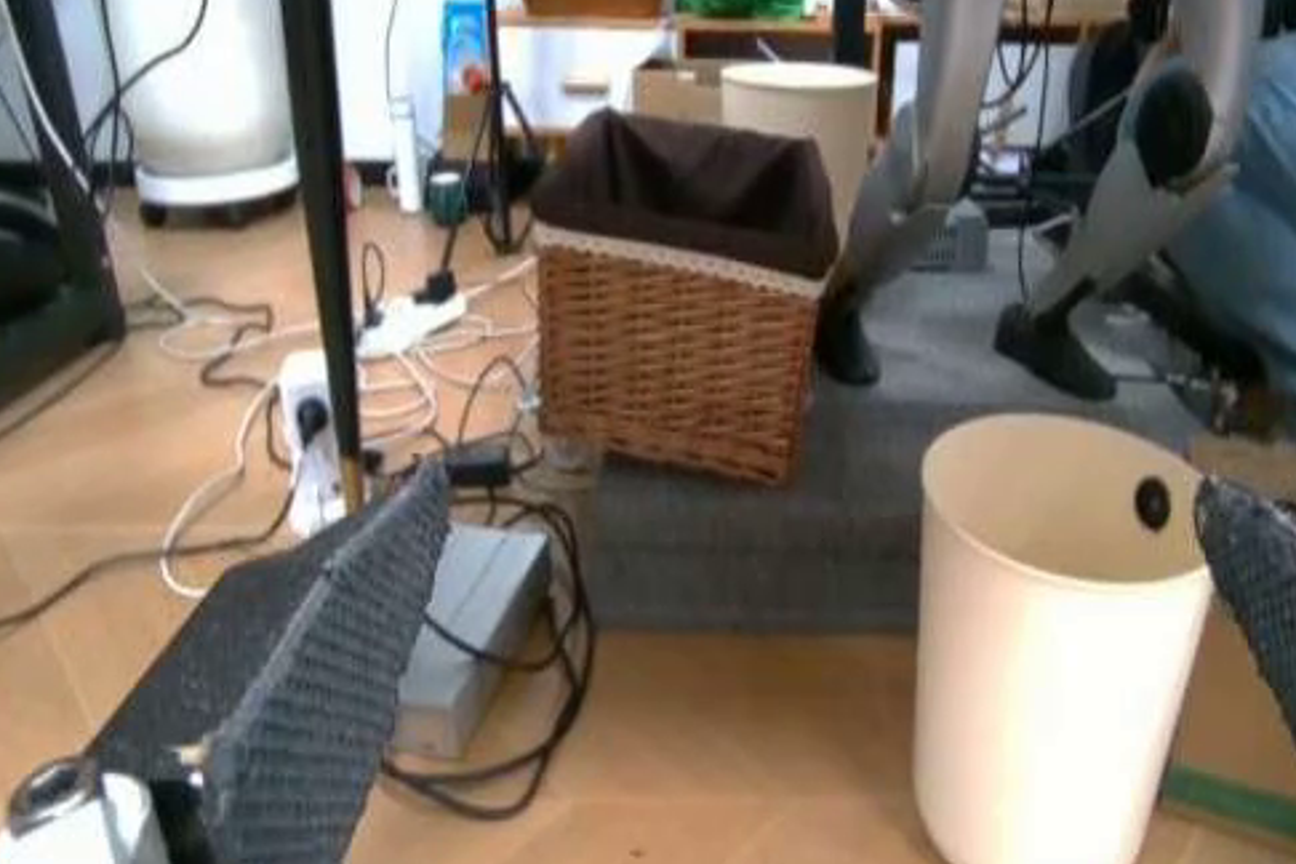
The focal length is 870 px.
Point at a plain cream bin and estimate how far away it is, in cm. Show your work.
Pixel: (1057, 646)
Endpoints: (915, 660), (1190, 668)
Size in pixels = √((1190 − 915)² + (668 − 660)²) = 275 px
Physical size ≈ 20.0 cm
Depth = focal length × physical size ÷ size in pixels = 870 × 20.0 ÷ 275 = 63.3 cm
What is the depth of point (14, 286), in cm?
161.1
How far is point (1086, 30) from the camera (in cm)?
227.7
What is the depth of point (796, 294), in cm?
91.0
